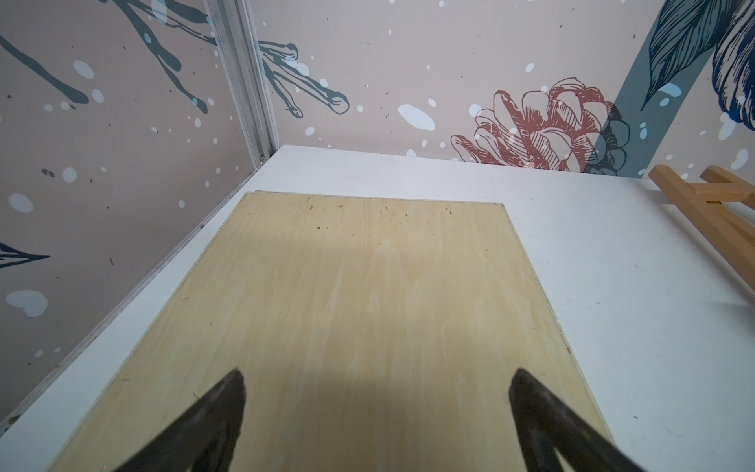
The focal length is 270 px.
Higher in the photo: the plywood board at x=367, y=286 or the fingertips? The plywood board at x=367, y=286 is higher in the photo.
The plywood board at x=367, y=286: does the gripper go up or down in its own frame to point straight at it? Shift down.
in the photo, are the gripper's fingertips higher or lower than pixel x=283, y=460 In the photo, the gripper's fingertips appear higher than pixel x=283, y=460.
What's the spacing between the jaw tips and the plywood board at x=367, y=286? My estimate: 0.129 meters.
